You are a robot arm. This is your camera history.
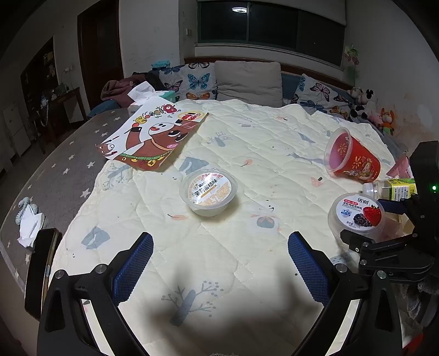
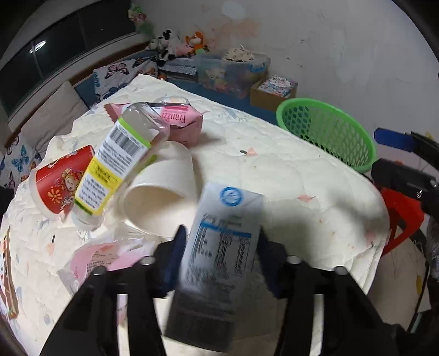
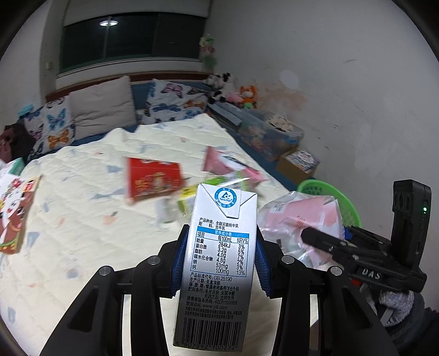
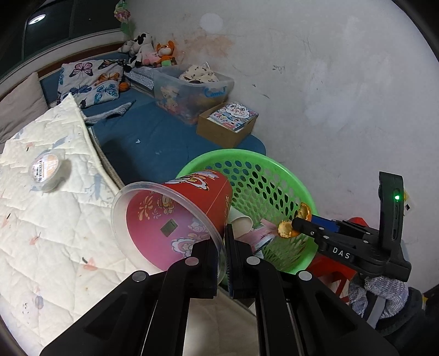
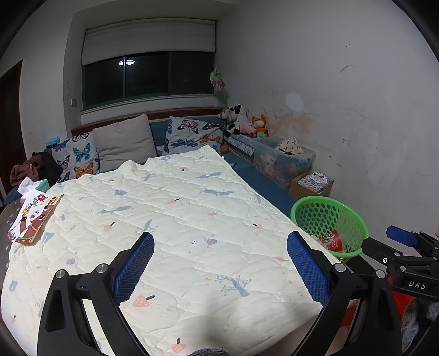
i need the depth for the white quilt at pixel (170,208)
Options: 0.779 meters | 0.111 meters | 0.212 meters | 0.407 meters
0.407 meters
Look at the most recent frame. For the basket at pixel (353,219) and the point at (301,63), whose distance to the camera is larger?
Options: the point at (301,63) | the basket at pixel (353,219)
the point at (301,63)
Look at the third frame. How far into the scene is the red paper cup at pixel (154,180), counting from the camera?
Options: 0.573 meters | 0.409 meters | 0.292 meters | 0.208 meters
0.292 meters
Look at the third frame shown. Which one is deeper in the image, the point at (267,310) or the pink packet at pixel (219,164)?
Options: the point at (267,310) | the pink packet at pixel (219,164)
the pink packet at pixel (219,164)
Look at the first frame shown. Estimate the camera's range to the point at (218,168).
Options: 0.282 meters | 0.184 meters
0.282 meters
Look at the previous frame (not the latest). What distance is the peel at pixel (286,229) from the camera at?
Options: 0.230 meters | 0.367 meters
0.230 meters
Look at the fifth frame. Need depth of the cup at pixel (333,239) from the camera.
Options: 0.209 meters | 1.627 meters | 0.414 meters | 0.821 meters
0.414 meters
